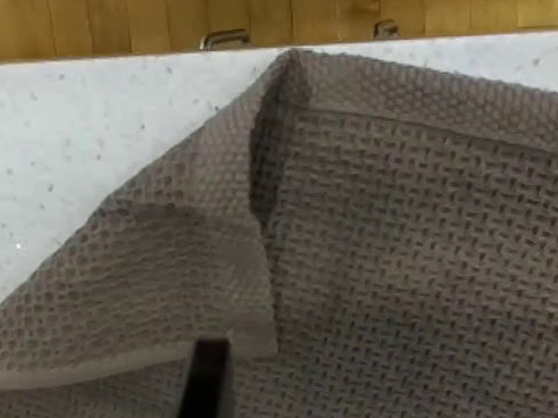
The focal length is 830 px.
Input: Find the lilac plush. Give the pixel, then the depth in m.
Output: I'd need a view that shows the lilac plush, and this one doesn't.
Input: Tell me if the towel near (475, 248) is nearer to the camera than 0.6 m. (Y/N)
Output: Y
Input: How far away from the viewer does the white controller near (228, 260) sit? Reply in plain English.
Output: I don't see the white controller anywhere in the frame.
